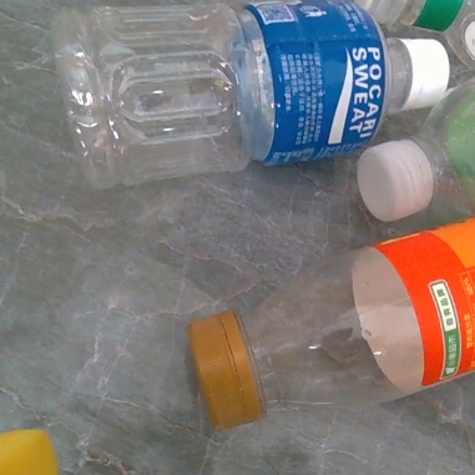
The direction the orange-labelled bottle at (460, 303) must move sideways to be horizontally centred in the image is left.
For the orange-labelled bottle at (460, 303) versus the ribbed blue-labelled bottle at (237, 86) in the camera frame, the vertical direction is down.
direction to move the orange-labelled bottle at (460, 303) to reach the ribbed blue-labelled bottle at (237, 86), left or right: left
